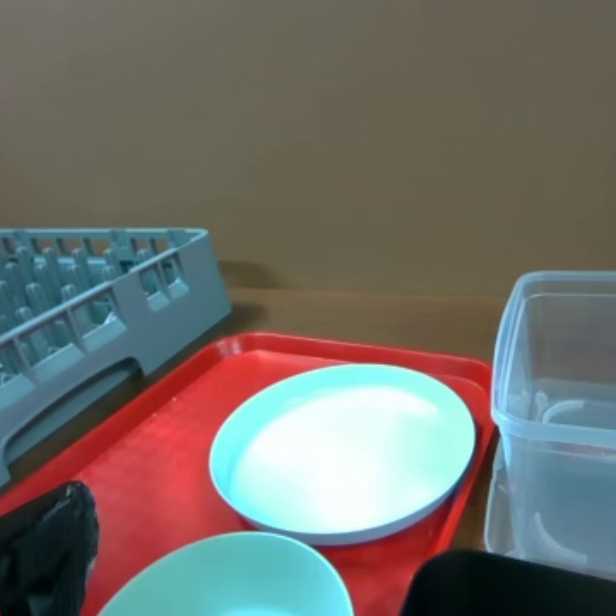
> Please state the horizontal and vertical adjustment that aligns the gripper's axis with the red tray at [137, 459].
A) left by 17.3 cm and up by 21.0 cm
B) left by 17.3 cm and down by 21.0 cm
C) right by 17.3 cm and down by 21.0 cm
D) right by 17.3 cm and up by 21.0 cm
B
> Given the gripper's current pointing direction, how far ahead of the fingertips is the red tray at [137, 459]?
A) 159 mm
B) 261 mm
B
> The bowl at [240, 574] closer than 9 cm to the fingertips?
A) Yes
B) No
B
